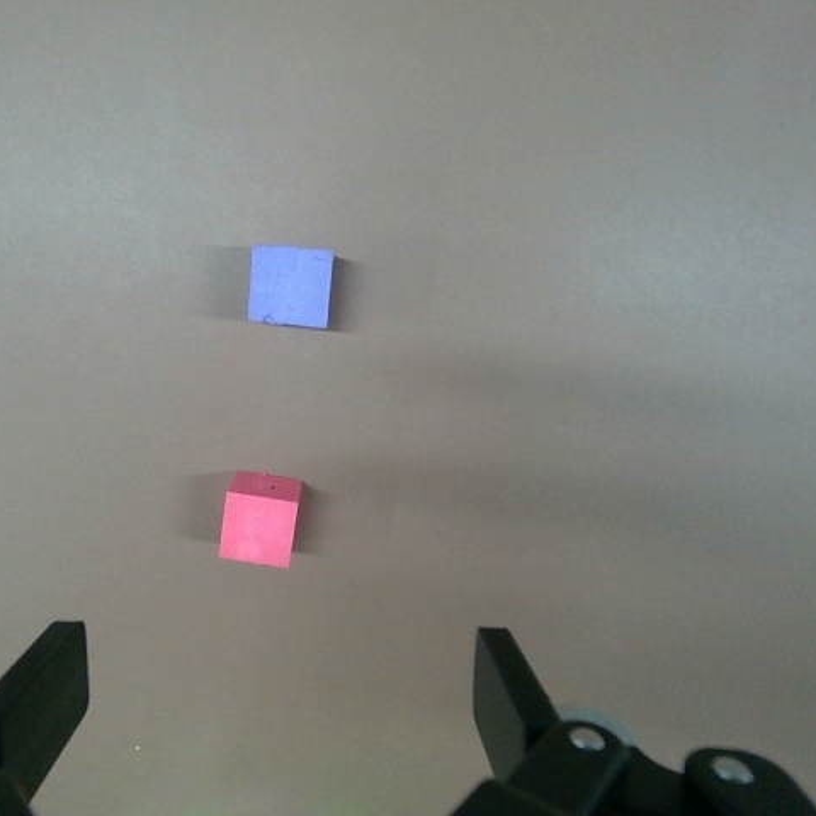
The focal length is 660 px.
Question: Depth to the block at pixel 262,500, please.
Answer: 544 mm

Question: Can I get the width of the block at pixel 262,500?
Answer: 59 mm

